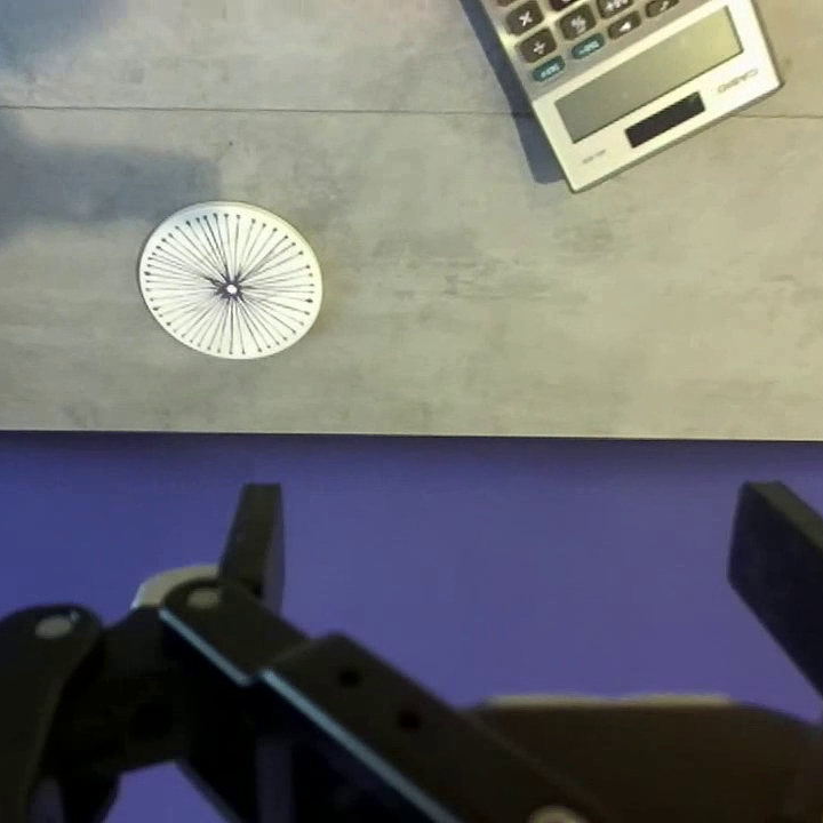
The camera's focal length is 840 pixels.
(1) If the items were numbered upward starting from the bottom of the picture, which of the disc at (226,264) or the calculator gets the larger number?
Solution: the calculator
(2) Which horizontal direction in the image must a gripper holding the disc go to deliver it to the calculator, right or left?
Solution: right
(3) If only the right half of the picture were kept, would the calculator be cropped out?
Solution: no
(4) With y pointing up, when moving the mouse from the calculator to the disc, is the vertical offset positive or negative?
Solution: negative
